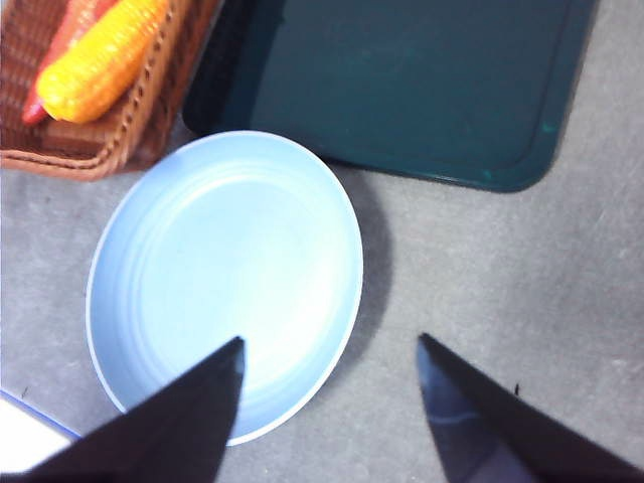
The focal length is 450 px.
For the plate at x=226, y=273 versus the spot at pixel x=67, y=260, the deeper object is the spot at pixel x=67, y=260.
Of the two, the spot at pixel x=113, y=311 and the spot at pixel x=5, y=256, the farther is the spot at pixel x=5, y=256.
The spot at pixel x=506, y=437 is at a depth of 0.07 meters.
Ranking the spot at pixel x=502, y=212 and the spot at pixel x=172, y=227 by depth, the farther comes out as the spot at pixel x=172, y=227.
